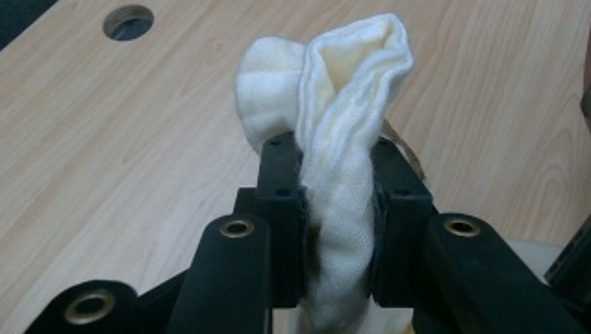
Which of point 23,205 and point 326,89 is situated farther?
point 23,205

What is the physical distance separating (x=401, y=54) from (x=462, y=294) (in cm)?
6.5

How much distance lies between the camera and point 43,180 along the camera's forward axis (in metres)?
0.31

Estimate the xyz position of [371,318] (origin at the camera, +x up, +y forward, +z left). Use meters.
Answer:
(-0.038, 0.100, -0.019)

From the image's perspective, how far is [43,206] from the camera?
304mm

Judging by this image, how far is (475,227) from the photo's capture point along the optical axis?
75 mm

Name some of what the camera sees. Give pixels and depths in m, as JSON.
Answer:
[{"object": "towel", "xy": [338, 145], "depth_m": 0.094}]

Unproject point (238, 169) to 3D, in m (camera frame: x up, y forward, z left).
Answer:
(-0.002, 0.313, 0.045)

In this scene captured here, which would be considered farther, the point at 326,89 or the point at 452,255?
the point at 326,89

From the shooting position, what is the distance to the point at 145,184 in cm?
31.0

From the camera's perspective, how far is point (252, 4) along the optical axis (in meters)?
0.40

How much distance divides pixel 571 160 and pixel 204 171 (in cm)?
28.4

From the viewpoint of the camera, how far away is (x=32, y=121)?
1.119ft

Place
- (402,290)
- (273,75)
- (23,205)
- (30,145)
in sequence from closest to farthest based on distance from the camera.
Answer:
(402,290), (273,75), (23,205), (30,145)

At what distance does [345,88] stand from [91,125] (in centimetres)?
29.9

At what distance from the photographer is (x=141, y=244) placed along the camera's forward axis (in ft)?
0.94

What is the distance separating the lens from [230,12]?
0.39 meters

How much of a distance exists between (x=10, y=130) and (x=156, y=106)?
0.12 meters
